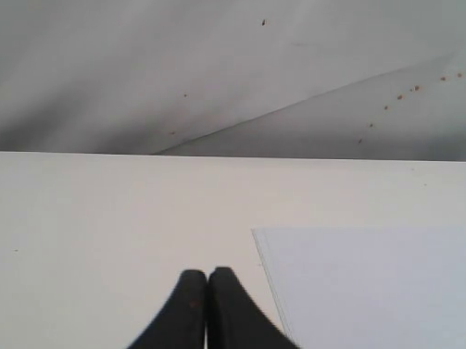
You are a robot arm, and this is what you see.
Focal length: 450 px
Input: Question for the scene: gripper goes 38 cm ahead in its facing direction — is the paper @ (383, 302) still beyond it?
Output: no
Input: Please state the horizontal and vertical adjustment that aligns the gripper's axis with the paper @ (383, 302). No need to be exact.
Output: 17 cm right / 18 cm down
